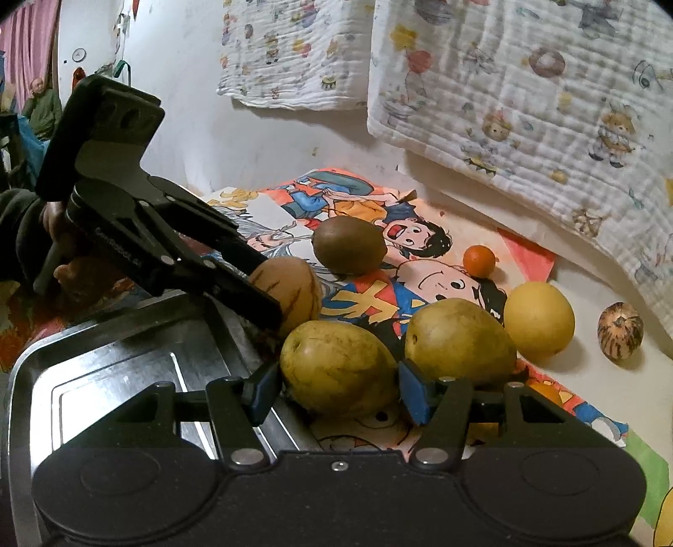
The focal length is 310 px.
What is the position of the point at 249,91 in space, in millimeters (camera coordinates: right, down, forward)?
(-193, -420, 549)

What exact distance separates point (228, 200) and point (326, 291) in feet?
0.684

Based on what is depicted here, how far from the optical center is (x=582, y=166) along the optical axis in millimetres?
208

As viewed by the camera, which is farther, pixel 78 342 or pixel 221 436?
pixel 78 342

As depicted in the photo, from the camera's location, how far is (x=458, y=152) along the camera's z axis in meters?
0.289

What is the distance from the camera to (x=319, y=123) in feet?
1.552

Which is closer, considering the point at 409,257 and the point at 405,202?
the point at 409,257

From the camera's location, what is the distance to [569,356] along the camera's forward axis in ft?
0.694

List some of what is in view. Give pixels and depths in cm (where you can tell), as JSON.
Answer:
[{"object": "yellow-green pear", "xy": [336, 366], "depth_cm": 12.8}, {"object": "steel tray", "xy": [105, 362], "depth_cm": 18.3}, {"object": "small striped fruit", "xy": [620, 330]}]

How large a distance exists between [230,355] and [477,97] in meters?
0.319

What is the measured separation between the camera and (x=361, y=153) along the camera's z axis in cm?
44.0

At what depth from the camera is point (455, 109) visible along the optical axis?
0.268 m

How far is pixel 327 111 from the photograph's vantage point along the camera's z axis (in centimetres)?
44.7

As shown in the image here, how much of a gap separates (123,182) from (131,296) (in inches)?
4.88

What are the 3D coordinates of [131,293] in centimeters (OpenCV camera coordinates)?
(-19.4, 0.3, 24.5)

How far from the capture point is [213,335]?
0.214 m

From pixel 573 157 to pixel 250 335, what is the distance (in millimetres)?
315

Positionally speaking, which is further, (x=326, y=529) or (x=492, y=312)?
(x=492, y=312)
